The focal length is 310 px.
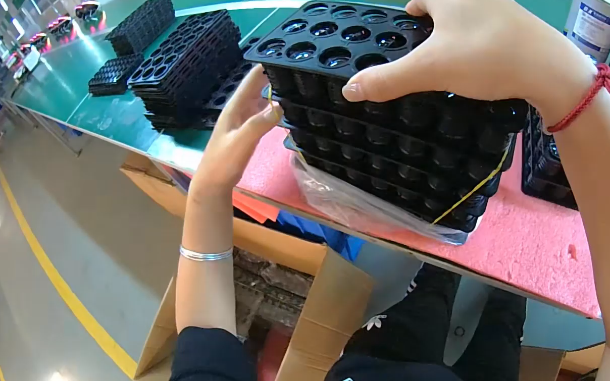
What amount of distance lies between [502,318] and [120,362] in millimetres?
1501

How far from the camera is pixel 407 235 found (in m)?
0.295

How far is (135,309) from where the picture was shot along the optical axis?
154.3 centimetres

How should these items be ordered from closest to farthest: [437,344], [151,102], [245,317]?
1. [151,102]
2. [437,344]
3. [245,317]

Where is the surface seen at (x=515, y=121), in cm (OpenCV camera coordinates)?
(11.6, -4.2, 14.3)

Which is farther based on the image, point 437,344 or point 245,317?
point 245,317

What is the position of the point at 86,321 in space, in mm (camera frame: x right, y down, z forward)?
(-1046, 568, 1097)

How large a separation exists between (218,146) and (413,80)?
190mm

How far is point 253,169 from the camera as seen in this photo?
1.253 feet

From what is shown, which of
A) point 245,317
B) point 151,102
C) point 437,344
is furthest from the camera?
point 245,317

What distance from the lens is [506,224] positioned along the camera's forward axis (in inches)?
10.87

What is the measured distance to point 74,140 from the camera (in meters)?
1.814

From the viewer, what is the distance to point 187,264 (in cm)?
32.3

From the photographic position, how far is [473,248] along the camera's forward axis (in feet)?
0.900

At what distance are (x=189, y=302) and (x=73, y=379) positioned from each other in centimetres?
154.4

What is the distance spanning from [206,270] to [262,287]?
691mm

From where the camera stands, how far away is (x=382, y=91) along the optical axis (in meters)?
0.157

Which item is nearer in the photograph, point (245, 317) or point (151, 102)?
point (151, 102)

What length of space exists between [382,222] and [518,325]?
656mm

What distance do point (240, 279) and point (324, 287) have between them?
1.312 ft

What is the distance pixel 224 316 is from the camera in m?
0.317

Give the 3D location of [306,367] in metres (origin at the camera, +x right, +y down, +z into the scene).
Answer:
(-0.006, 0.428, 0.671)
